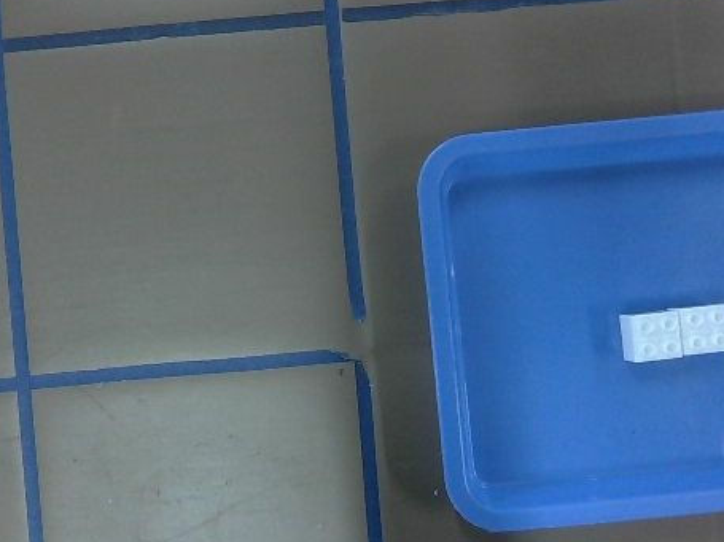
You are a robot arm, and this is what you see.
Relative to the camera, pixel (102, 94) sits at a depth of 51.7 centimetres.
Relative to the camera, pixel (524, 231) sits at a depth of 53.1 centimetres.
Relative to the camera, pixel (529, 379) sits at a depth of 52.8 centimetres.
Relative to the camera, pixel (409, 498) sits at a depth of 51.9 centimetres.
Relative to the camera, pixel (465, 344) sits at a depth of 52.6 centimetres.
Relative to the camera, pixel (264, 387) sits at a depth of 51.6 centimetres.
